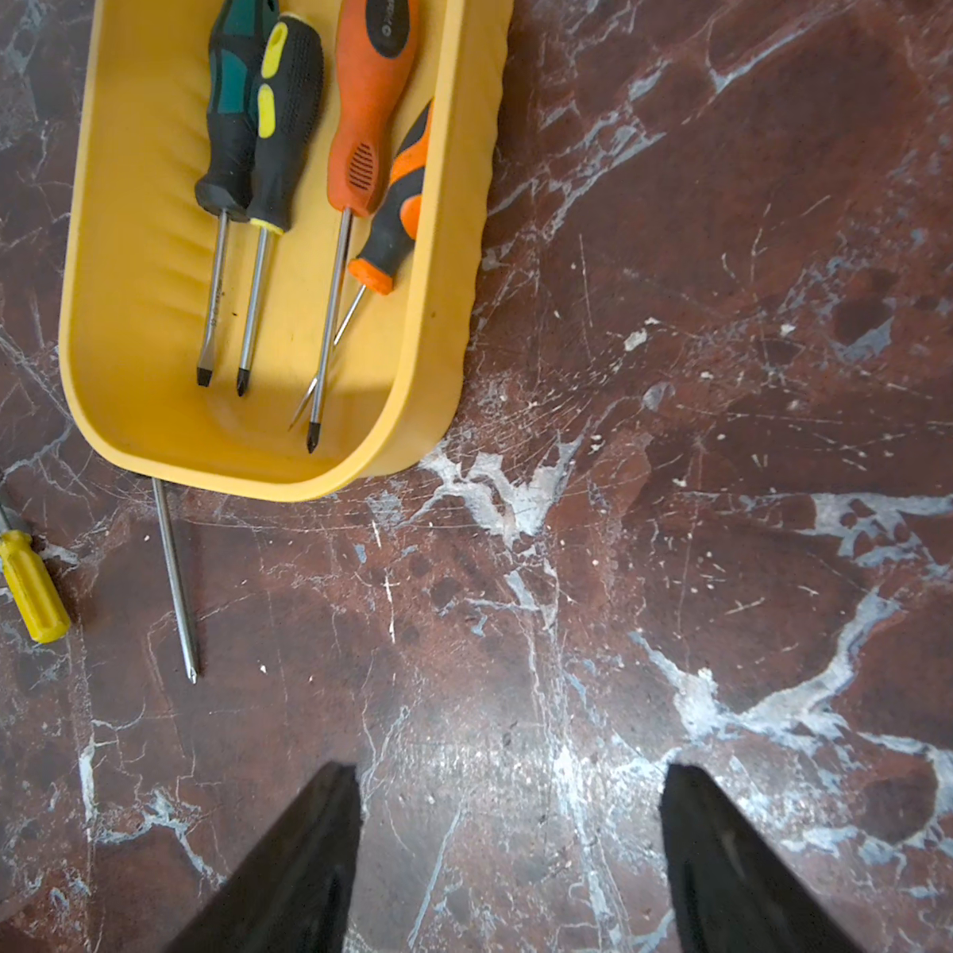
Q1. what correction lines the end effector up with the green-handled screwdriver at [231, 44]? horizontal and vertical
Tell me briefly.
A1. Roughly 0.123 m left and 0.143 m up.

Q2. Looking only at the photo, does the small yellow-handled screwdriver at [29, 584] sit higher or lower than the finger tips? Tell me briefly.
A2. The small yellow-handled screwdriver at [29, 584] is higher in the photo.

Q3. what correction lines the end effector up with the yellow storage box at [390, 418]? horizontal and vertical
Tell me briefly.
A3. Roughly 0.037 m left and 0.029 m up.

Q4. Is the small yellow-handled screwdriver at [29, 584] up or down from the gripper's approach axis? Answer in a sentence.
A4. The gripper should go down.

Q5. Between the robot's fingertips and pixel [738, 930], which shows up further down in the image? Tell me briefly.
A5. Pixel [738, 930] is further down in the image.

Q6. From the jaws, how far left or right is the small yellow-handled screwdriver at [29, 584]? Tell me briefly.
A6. 0.267 m left or so.

